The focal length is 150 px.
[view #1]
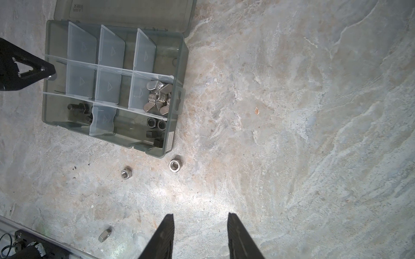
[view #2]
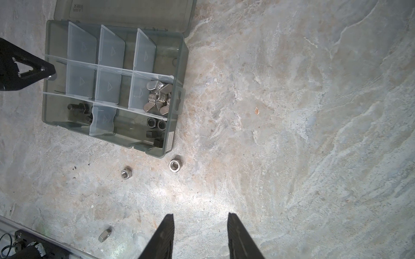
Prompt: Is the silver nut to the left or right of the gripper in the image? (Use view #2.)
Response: left

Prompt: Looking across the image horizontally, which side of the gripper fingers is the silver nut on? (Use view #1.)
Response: left

